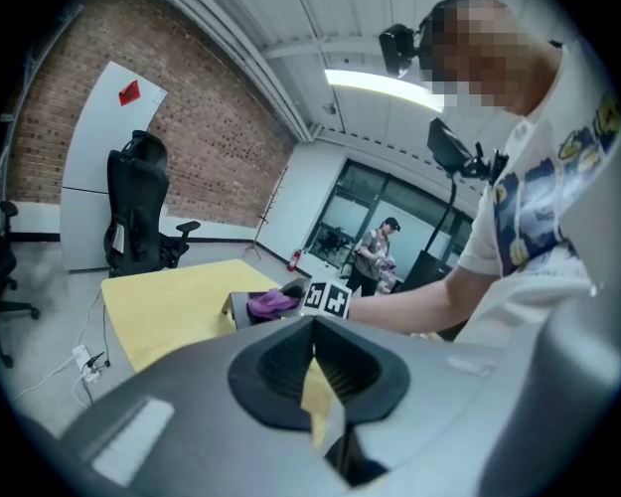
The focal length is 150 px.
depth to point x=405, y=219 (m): 2.48
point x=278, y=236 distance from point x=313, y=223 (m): 0.75
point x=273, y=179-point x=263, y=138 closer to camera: point x=263, y=138
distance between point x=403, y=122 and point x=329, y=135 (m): 1.47
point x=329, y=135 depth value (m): 2.49
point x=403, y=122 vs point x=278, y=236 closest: point x=403, y=122
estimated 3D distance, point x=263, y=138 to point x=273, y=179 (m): 0.83
